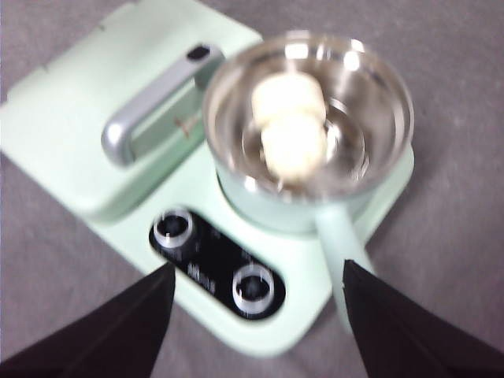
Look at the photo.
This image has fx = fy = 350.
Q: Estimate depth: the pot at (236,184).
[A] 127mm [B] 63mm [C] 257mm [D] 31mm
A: [C]
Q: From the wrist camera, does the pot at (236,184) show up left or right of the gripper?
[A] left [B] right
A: [A]
